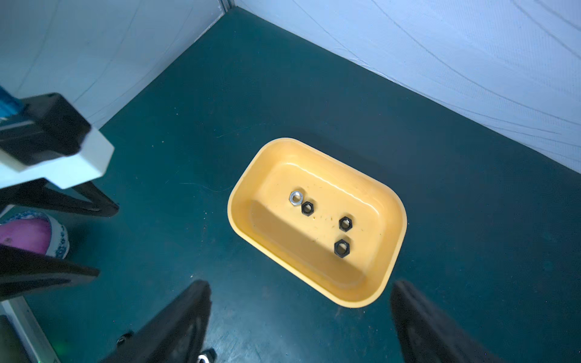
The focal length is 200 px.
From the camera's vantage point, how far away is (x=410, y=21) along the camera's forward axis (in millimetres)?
349

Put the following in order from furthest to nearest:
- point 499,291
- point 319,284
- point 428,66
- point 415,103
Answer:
point 415,103, point 428,66, point 499,291, point 319,284

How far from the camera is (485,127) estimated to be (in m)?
0.405

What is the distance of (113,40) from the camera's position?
0.423 m

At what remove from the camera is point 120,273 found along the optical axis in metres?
0.347

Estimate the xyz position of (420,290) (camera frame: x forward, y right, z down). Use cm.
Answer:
(31.1, 19.0, 16.0)

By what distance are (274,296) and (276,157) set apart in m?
0.215

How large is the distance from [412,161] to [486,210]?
13.7 cm

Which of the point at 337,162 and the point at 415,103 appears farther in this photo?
the point at 415,103

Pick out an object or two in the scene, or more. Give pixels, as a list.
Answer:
- storage box [372, 281]

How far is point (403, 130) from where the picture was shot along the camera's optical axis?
41.7cm

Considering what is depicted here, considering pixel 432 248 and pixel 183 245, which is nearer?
pixel 432 248

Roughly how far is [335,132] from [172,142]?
1.149 ft

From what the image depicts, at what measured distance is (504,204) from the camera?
1.146 feet

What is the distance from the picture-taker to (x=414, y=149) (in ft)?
1.309

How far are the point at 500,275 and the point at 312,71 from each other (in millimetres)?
499

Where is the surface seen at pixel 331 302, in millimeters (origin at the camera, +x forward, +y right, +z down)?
(314, 55, 179)

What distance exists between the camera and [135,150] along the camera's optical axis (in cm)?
43.8
